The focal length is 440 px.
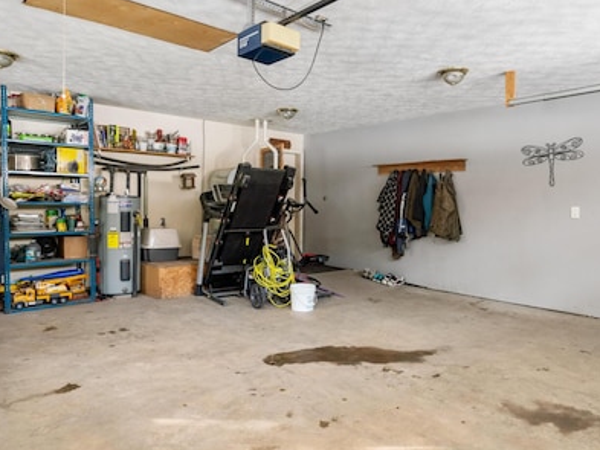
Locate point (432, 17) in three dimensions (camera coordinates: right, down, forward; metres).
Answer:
(0.92, -1.43, 2.87)

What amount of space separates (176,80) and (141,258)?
8.11 feet

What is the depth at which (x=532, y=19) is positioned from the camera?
287cm

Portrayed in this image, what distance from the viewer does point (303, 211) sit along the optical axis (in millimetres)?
8327

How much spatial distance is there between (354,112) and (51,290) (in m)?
4.33

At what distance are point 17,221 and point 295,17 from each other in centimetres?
420

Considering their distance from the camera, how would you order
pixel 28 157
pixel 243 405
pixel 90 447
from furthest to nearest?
pixel 28 157 → pixel 243 405 → pixel 90 447

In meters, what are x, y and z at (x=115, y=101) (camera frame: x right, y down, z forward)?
(-2.37, -1.61, 5.71)

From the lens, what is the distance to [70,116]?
5302mm

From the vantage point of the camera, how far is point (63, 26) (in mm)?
3283

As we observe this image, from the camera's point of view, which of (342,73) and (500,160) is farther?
(500,160)

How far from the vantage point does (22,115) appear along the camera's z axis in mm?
5244

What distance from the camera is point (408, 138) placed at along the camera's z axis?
646cm

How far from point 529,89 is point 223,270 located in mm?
4178

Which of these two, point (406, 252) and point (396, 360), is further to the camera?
point (406, 252)

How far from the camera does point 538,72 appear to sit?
403cm

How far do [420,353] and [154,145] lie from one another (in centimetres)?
466

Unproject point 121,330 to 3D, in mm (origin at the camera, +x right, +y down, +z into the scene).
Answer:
(-1660, 976, 4258)

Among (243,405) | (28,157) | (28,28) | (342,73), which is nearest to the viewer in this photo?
(243,405)

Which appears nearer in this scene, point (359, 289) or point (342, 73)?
point (342, 73)

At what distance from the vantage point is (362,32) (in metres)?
3.16

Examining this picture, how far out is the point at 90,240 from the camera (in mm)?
5516

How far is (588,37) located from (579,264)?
265 cm
